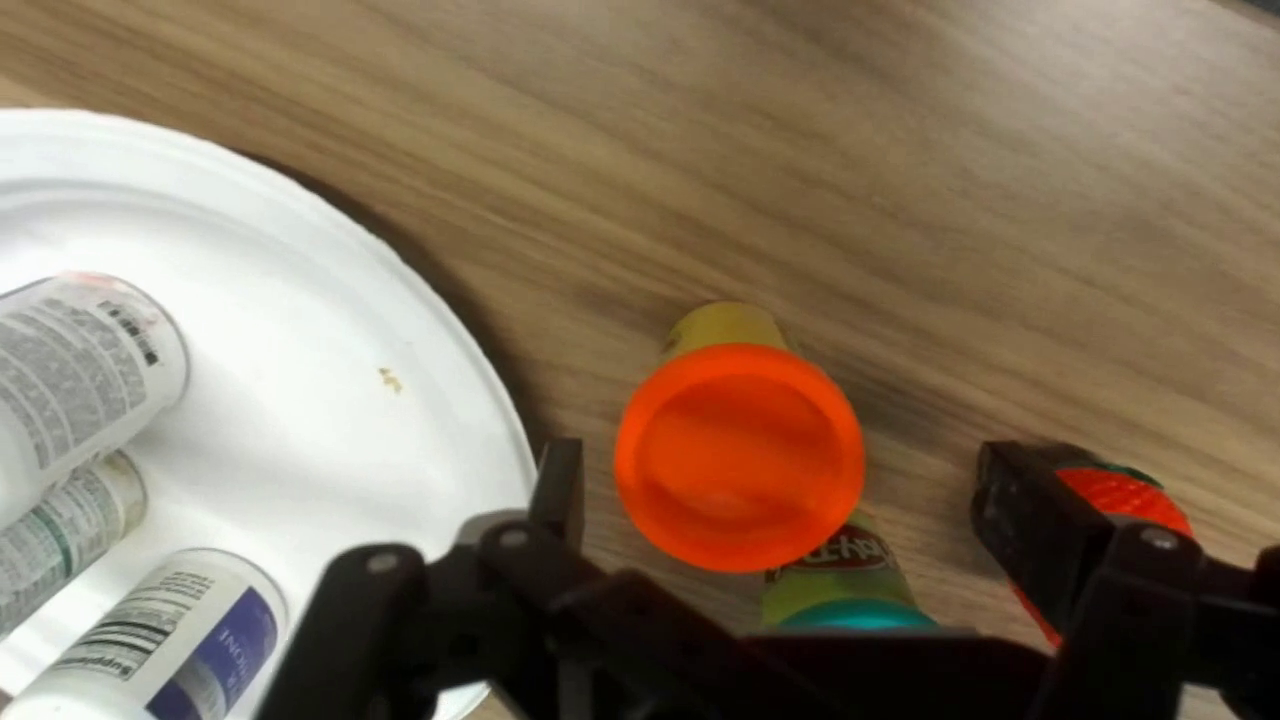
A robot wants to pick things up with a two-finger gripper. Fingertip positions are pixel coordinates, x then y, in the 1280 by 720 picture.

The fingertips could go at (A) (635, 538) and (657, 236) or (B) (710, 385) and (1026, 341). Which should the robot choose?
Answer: A

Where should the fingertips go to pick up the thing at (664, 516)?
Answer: [[585, 420], [889, 393]]

